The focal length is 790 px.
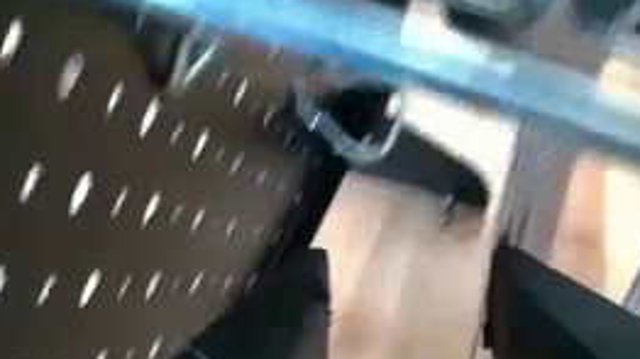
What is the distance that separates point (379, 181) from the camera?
16.18 inches

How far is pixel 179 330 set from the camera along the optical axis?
0.762ft

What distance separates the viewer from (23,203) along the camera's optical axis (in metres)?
0.13

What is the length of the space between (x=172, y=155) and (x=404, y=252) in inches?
8.10

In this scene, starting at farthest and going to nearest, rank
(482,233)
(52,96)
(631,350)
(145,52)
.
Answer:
1. (482,233)
2. (145,52)
3. (52,96)
4. (631,350)

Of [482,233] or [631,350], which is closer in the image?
[631,350]

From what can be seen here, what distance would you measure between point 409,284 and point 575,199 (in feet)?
0.37

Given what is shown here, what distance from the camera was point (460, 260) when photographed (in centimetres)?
37.2

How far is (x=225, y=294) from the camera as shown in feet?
0.89

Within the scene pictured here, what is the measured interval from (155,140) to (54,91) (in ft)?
0.15

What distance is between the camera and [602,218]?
39.9cm

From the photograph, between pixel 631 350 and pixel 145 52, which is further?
pixel 145 52

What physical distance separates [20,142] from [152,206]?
6.3 centimetres

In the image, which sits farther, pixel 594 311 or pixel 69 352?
pixel 69 352

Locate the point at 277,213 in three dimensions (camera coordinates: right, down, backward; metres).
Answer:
(-0.016, 0.013, -0.305)

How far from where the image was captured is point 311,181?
0.34 metres

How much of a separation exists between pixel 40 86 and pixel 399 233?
27.6 cm

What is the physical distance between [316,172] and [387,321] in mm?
71

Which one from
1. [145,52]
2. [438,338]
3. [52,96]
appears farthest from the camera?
[438,338]

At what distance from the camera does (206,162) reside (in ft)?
0.70

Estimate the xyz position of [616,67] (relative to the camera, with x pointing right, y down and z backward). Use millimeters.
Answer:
(198, -75, -517)

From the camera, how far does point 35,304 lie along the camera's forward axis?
0.15m

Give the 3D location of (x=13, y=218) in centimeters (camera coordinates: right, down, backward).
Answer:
(-5.0, 0.6, -13.0)
